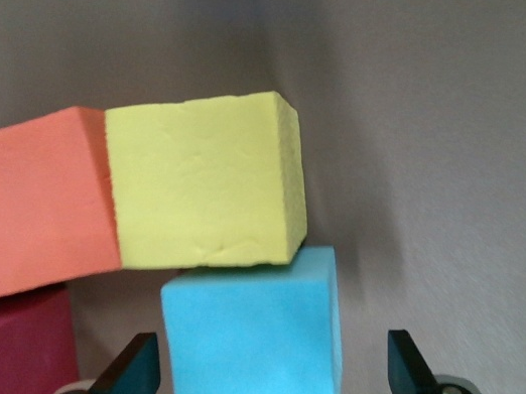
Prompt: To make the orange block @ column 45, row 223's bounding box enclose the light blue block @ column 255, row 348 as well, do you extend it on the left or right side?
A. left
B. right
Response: B

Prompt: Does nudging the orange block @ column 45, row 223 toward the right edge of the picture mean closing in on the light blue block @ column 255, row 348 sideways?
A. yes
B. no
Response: A

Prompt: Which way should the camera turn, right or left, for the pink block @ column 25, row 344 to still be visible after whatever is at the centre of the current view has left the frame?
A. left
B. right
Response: A

